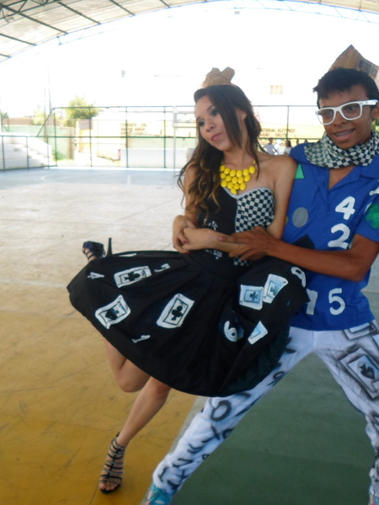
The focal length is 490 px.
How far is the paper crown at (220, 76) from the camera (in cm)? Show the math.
Opposite edges: (204, 78), (234, 74)
True size ~ 11.0 cm
Size in pixels = sqrt((234 - 204)**2 + (78 - 74)**2) = 30 px
Depth = focal length * true size / size in pixels = 490 * 11.0 / 30 = 179.7 cm
